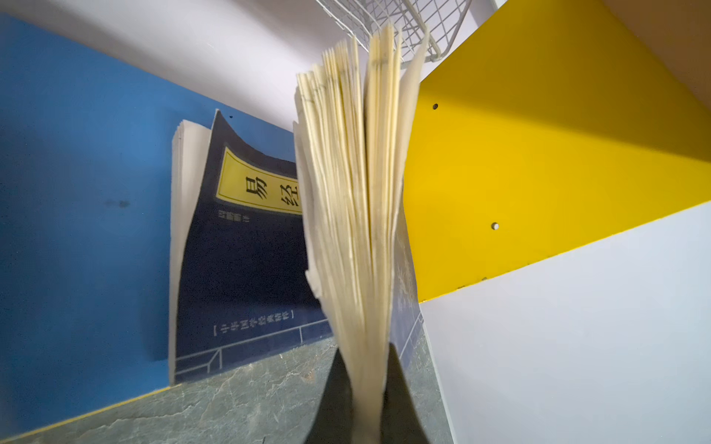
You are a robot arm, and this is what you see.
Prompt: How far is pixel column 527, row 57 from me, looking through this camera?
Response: 20 cm

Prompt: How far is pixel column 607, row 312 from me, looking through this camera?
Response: 42 cm

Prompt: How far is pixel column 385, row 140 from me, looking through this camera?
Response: 8 cm

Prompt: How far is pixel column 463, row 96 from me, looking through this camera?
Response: 24 cm

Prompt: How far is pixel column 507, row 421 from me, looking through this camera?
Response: 45 cm

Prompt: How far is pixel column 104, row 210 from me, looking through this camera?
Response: 13 cm

